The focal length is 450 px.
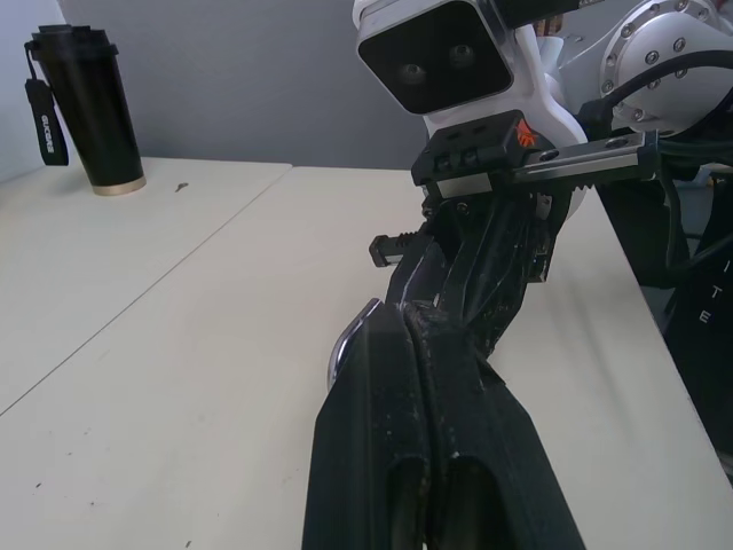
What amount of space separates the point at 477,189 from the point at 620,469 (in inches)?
6.50

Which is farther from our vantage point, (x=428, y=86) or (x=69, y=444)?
(x=69, y=444)

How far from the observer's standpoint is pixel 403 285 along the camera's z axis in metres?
0.13

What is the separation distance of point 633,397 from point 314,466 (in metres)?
0.26

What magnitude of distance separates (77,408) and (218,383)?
0.09m

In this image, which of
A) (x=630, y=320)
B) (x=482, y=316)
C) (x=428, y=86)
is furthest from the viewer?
(x=630, y=320)

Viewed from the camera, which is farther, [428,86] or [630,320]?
[630,320]

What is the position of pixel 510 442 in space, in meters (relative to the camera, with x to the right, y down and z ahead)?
(0.019, 0.022, 0.061)

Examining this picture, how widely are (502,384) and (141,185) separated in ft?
2.17

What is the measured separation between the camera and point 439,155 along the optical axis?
0.524 feet

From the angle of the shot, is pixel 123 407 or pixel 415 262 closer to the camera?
pixel 415 262

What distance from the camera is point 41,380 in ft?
0.98

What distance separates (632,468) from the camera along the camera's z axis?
222 mm

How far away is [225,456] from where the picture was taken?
0.24m

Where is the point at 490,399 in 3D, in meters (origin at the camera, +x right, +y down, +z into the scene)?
(0.018, 0.017, 0.066)

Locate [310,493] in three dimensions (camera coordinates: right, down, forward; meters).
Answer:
(-0.007, 0.027, 0.058)

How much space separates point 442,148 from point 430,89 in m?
0.02

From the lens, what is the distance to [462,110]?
0.16 metres

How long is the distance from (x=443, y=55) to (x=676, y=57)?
131 mm

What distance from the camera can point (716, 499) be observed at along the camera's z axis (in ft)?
0.69

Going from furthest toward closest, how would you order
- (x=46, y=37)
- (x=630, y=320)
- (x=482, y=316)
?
(x=46, y=37)
(x=630, y=320)
(x=482, y=316)

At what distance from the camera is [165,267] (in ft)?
1.37

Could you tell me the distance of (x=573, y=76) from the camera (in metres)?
0.21
